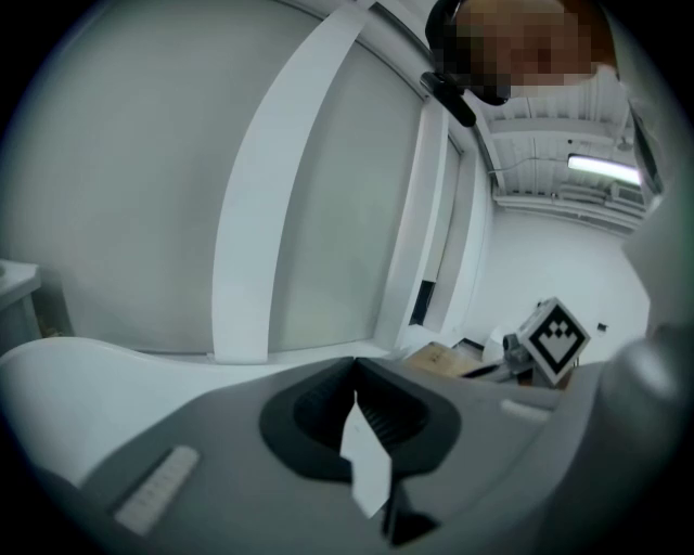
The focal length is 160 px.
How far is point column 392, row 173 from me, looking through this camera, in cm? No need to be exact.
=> 97cm
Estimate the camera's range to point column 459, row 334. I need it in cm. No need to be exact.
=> 240cm
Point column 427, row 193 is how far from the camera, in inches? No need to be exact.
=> 40in
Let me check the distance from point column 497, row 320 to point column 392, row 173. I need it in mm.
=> 3082mm
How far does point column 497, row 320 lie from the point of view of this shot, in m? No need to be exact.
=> 2.31m
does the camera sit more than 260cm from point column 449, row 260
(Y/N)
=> N
